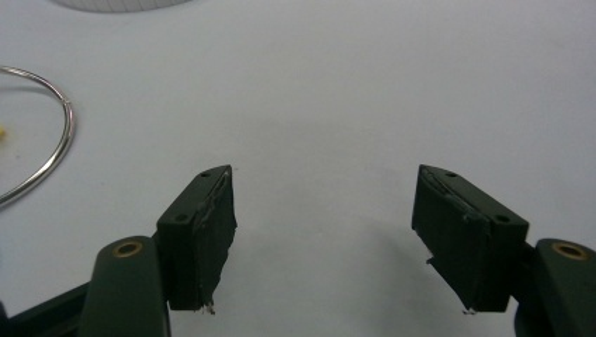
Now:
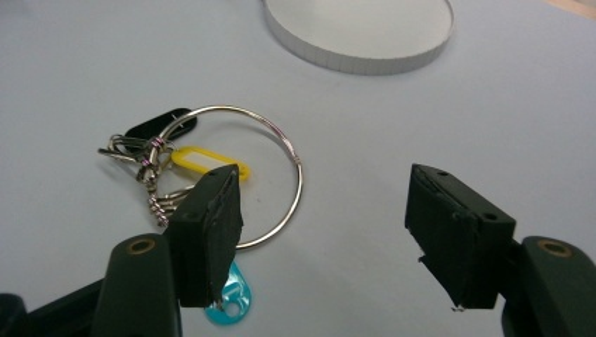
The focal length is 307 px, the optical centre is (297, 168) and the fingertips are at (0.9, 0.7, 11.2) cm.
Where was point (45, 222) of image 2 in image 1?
out of view
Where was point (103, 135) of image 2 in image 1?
out of view
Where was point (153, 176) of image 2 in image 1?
out of view
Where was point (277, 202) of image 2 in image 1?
[44, 150]
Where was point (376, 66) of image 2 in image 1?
out of view
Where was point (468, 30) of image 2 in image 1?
out of view
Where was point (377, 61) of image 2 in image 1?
out of view
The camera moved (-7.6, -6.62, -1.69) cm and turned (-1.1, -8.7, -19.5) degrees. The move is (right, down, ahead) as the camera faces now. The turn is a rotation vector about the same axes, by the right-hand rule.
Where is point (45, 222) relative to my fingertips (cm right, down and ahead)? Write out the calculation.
Match in image 1: out of view, so can't triangulate
Depth ≈ 16.2 cm
Right of the camera ≈ -13.5 cm
Down from the camera ≈ 2.9 cm
Offset = (right, down, depth) − fingertips = (-13.5, 2.9, 16.2) − (0.9, 0.7, 11.2) = (-14.4, 2.2, 5.0) cm
Between the fingers? no
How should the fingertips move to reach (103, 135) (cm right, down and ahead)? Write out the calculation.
Match in image 1: out of view, so can't triangulate
Depth ≈ 19.4 cm
Right of the camera = (x − centre x) × depth / focal length = (103 − 297) × 19.4 / 307 = -12.3 cm
Down from the camera = (y − centre y) × depth / focal length = (135 − 168) × 19.4 / 307 = -2.1 cm
Offset = (right, down, depth) − fingertips = (-12.3, -2.1, 19.4) − (0.9, 0.7, 11.2) = (-13.2, -2.8, 8.2) cm
Between the fingers? no
